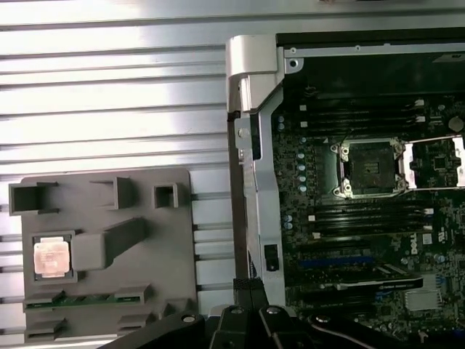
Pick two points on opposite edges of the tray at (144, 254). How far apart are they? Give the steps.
Actual span ~ 22.0 cm
Opposite edges: (23, 260), (194, 249)
Apparent span = sqrt((194 - 23)**2 + (260 - 249)**2) = 171 px
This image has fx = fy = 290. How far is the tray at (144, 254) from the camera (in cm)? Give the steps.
Depth = focal length * actual span / apparent span = 290 * 22.0 / 171 = 37.3 cm
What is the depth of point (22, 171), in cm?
37.9
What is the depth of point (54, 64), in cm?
38.4
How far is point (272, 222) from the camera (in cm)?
21.2
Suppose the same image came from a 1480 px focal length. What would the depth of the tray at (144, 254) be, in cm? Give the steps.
Depth = focal length * actual span / apparent span = 1480 * 22.0 / 171 = 190.4 cm
